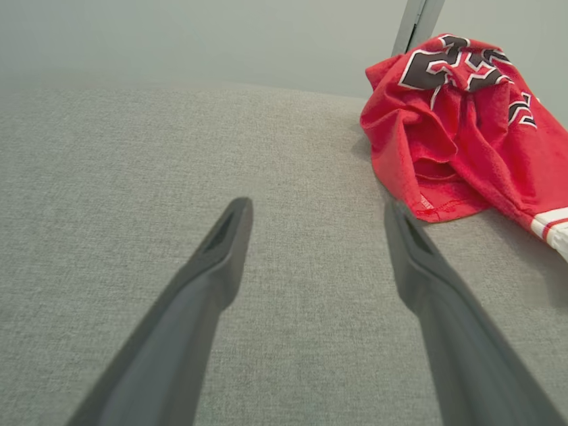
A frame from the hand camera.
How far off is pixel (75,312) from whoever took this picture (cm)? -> 18.8 centimetres.
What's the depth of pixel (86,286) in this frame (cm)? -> 19.8 centimetres.
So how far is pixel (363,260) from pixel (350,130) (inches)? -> 6.8 inches.
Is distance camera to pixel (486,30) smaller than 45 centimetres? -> Nope.
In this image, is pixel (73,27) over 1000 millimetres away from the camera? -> Nope.
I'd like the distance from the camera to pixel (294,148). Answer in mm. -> 309 millimetres.
